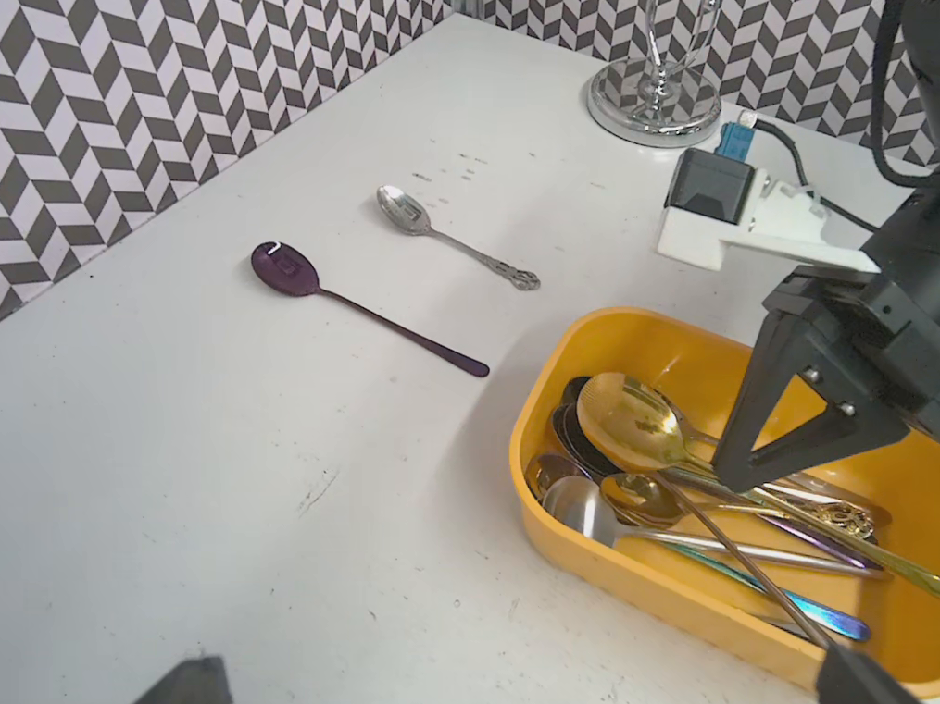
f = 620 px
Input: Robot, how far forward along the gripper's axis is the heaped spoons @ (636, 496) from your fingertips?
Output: Estimated 22.6 cm.
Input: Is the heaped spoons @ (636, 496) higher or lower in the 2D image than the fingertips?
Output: In the 2D image, the heaped spoons @ (636, 496) appears higher than the fingertips.
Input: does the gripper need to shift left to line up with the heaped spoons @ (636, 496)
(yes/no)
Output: no
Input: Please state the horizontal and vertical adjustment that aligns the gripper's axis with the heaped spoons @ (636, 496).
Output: Move 9.6 cm right and 17.7 cm down.
